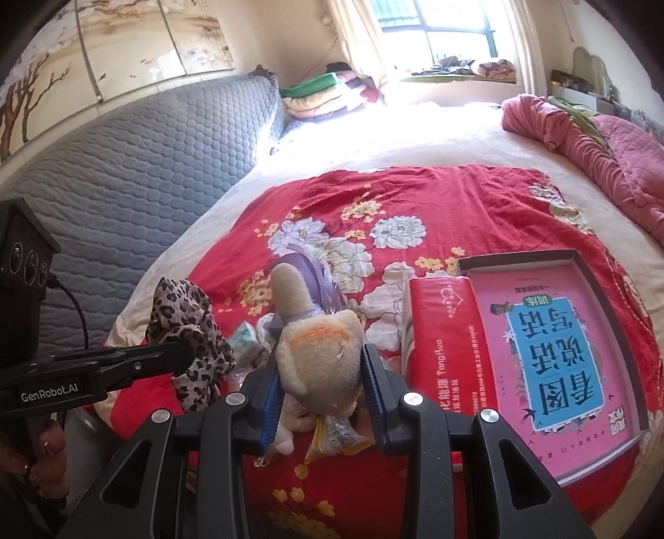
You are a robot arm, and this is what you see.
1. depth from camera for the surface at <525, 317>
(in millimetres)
Approximately 247mm.
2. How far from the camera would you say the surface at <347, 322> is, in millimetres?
Approximately 113mm.
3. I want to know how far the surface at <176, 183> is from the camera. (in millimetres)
Approximately 746mm.
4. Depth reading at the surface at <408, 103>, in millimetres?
Approximately 2072mm.
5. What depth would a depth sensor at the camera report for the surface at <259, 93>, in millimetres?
Approximately 1248mm.
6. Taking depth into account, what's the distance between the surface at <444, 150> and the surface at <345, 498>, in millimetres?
Approximately 892mm.
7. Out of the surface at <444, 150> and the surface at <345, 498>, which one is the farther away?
The surface at <444, 150>.
